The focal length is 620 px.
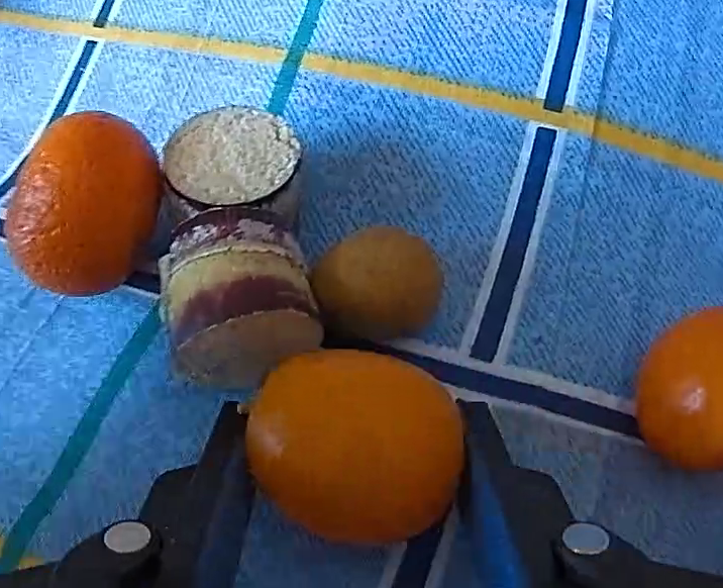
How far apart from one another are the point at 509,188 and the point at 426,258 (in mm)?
45

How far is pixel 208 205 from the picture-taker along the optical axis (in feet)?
0.441

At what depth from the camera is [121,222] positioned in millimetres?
134

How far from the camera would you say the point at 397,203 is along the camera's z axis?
0.551 ft

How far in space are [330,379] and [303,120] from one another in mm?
96

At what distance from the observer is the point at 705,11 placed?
15.3cm

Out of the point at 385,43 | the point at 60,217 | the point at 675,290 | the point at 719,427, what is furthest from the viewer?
the point at 385,43

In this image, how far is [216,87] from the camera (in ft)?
0.599

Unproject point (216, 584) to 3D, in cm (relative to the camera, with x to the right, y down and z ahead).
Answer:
(-2.1, 4.3, 8.2)

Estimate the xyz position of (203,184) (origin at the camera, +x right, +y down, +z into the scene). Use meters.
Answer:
(-0.036, -0.025, 0.137)

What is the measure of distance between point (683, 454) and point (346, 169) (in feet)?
0.377

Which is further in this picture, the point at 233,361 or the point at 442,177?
the point at 442,177

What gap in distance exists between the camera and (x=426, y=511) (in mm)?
101

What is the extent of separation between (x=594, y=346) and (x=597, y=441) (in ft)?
0.083

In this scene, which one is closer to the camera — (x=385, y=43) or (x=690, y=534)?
(x=690, y=534)

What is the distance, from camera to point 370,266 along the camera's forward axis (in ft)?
0.435

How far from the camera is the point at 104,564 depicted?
2.84 inches

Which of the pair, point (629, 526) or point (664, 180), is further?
point (664, 180)

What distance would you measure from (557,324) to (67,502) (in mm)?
122

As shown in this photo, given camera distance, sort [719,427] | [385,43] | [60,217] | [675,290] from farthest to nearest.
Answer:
[385,43], [675,290], [60,217], [719,427]

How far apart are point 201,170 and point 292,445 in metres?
0.071

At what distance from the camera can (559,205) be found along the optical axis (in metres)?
0.163

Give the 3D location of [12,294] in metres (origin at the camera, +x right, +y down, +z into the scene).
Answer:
(-0.097, 0.001, 0.153)
